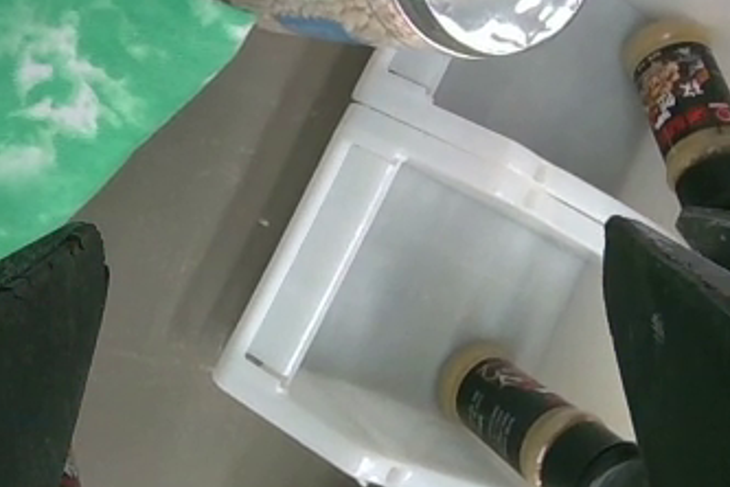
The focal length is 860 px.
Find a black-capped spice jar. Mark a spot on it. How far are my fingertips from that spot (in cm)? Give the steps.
Where the fingertips would meet: at (349, 241), depth: about 14.9 cm
Black-capped spice jar: at (584, 470), depth: about 31.3 cm
Forward = object depth - fingertip depth = 31.3 - 14.9 = 16.4 cm
Right of the fingertips: about 8.7 cm
Down from the fingertips: about 10.6 cm
Straight-line distance = sqrt(forward^2 + right^2 + down^2) = sqrt(16.4^2 + 8.7^2 + 10.6^2) = 21.4 cm
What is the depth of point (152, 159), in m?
0.328
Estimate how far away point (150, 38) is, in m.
0.268
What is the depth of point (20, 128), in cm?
26.4
